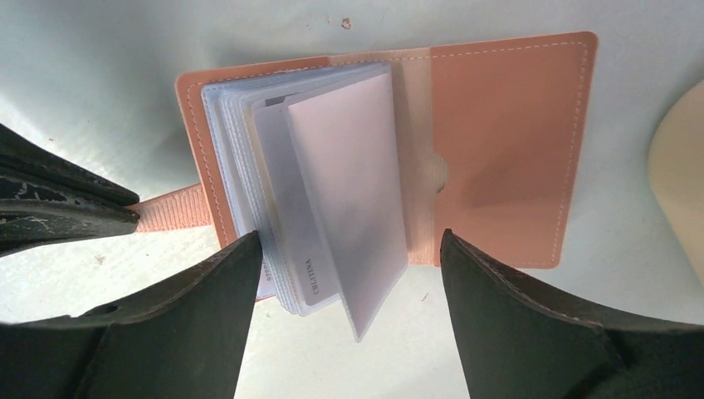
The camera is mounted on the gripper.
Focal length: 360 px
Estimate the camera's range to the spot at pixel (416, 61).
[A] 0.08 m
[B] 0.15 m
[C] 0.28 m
B
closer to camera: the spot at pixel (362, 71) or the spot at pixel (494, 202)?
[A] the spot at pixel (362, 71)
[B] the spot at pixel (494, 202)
A
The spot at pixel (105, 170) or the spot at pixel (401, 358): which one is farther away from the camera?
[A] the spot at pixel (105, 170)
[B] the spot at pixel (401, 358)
B
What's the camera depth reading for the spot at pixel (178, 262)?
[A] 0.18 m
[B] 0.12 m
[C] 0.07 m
A
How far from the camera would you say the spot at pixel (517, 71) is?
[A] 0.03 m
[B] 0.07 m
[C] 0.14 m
C
